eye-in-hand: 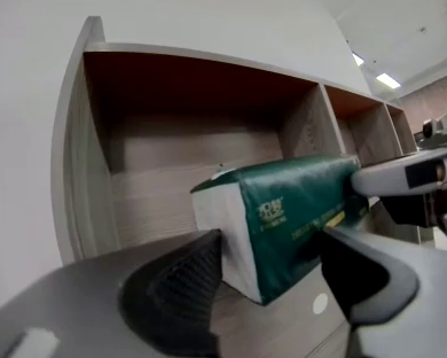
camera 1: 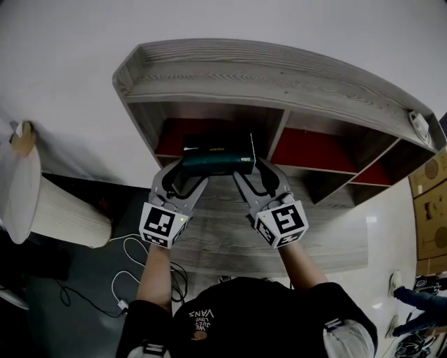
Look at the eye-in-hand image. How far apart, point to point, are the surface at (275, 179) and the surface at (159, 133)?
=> 217 millimetres.
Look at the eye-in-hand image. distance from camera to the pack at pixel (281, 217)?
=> 90 millimetres.
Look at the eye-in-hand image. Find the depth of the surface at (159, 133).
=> 262 millimetres.
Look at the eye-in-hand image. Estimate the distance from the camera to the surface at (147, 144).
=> 255 millimetres.
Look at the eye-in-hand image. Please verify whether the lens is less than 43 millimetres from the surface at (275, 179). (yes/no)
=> No.
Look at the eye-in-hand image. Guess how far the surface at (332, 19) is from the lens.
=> 604 millimetres.
